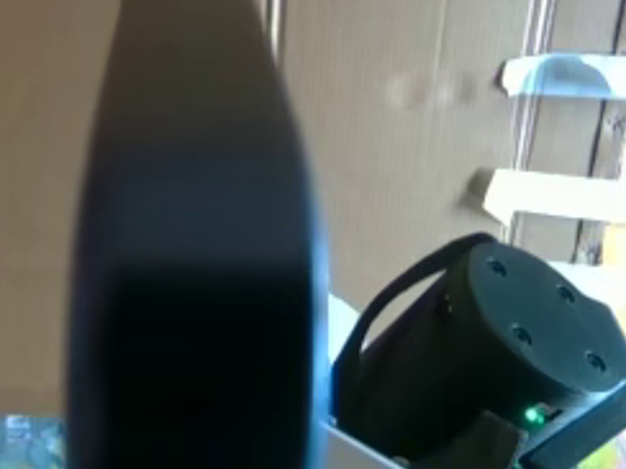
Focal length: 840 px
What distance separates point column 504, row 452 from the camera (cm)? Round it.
26 centimetres
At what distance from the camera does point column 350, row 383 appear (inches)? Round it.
12 inches
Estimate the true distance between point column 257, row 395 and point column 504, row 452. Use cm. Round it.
22 centimetres
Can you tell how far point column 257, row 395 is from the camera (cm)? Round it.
5 centimetres
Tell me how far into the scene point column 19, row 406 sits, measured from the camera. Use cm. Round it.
105 centimetres
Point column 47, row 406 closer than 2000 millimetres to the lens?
Yep
